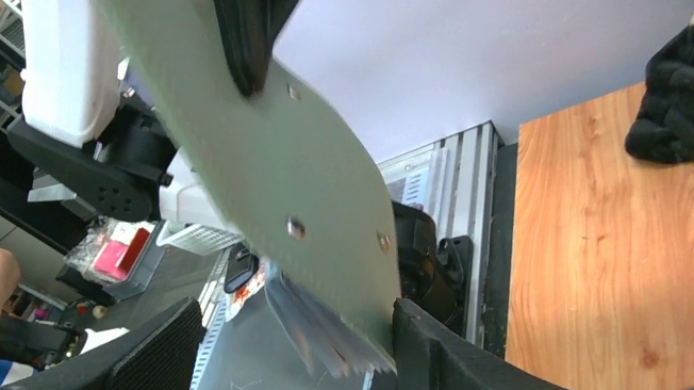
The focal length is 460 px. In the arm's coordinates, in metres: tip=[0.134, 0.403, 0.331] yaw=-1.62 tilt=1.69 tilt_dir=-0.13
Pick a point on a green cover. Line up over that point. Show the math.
Green cover: pixel (280, 159)
Going straight down, the gripper lands: below the image
Offset right in the image ~ 0.022 m
Offset up in the image ~ 0.017 m
Image right, in the arm's axes = (cos(yaw), sin(yaw)) = (cos(-1.62), sin(-1.62)) = (-0.049, -0.999)
Image up, in the arm's axes = (-sin(yaw), cos(yaw)) = (0.999, -0.049)
Move = offset right * image right + offset up * image up = 0.022 * (-0.049, -0.999) + 0.017 * (0.999, -0.049) = (0.016, -0.023) m
Target = tip + move = (0.134, 0.403) + (0.016, -0.023) = (0.150, 0.380) m
Distance to move = sqrt(0.016**2 + (-0.023)**2) = 0.028 m
Lined up to begin with (within 0.02 m)? 0.028 >= 0.02, so no
